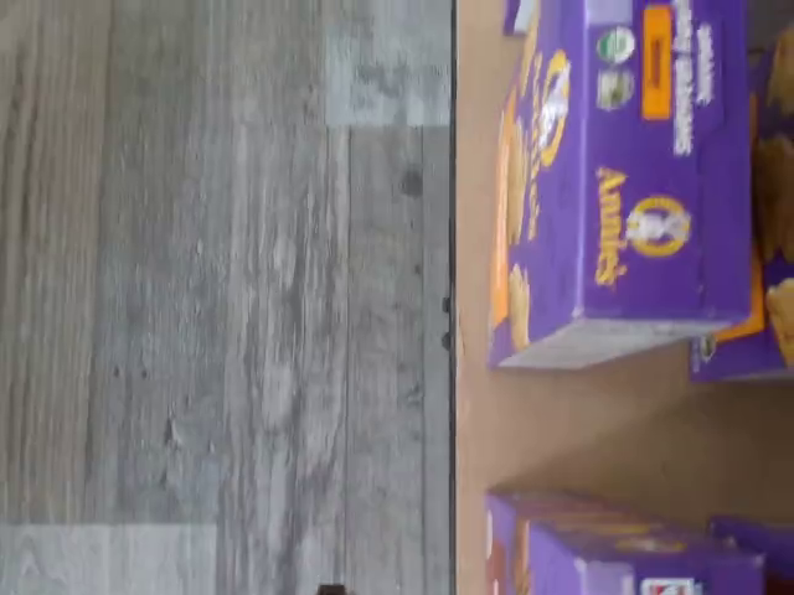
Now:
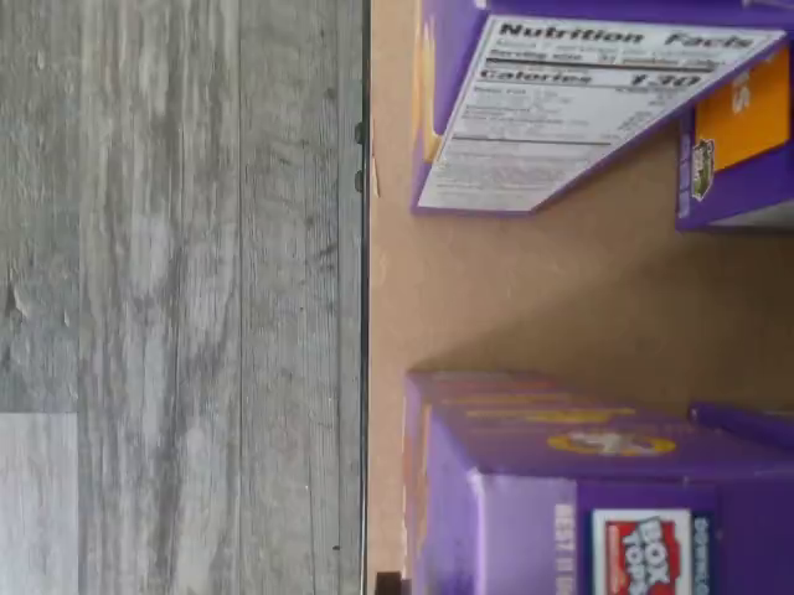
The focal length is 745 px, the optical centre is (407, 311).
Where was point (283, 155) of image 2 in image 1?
[381, 316]
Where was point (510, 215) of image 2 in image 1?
[564, 371]
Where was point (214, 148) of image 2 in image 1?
[328, 312]
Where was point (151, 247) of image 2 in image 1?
[279, 389]
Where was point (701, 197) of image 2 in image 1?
[708, 359]
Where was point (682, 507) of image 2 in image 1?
[690, 578]
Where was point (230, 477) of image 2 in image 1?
[336, 578]
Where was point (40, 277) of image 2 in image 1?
[192, 413]
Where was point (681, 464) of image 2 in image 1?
[689, 555]
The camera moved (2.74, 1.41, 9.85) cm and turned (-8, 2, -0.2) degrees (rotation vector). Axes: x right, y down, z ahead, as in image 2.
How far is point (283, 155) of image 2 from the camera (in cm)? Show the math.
Match in image 1: (381, 316)
Lens distortion: small
Without the rotation = (381, 316) rotated by (8, -2, 0.2) degrees = (355, 211)
Shift in x = 355 - 283 = 72 px
Pixels from centre = 355 - 407 = -52 px
Depth = (focal length * move right - pixels from centre * move ahead) / shift = (745 * 2.74 - (-52) * 9.85) / 72 = (2041.3 - (-512.2)) / 72 = 2553.5 / 72 = 35.5 cm
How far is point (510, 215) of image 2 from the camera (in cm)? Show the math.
Match in image 1: (564, 371)
Lens distortion: small
Without the rotation = (564, 371) rotated by (8, -2, 0.2) degrees = (537, 267)
Shift in y = 267 - 215 = 52 px
Pixels from centre = 267 - 311 = -44 px
Depth = (focal length * move down - pixels from centre * move ahead) / shift = (745 * 1.41 - (-44) * 9.85) / 52 = (1050.45 - (-433.4)) / 52 = 1483.85 / 52 = 28.5 cm
